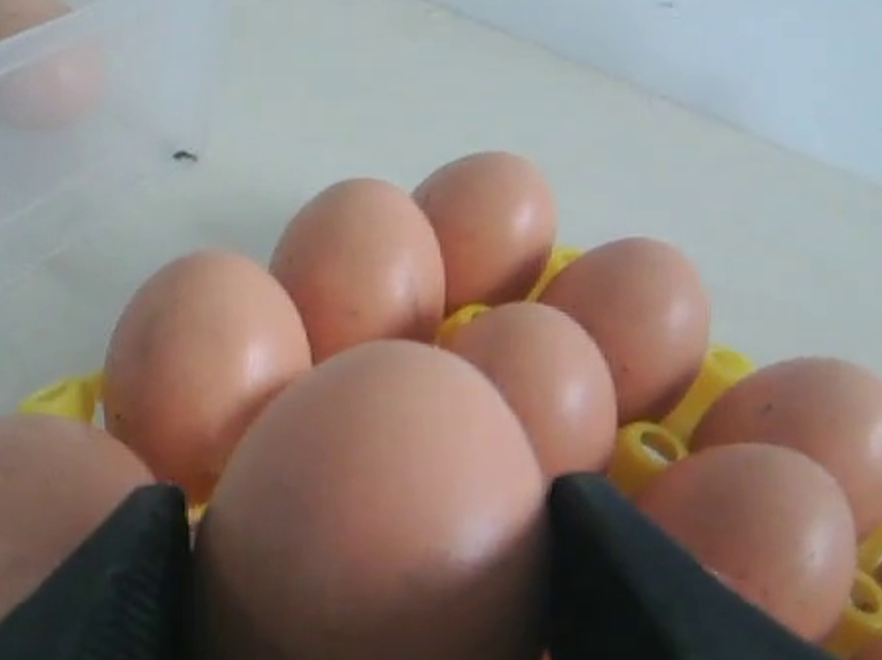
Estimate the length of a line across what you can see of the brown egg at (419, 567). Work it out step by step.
True size ≈ 3.8 cm
Opposite edges: (195, 564), (546, 570)
Size in pixels = √((546 - 195)² + (570 - 564)²) = 351 px
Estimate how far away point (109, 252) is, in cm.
29.3
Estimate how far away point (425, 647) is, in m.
0.093
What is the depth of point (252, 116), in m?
0.368
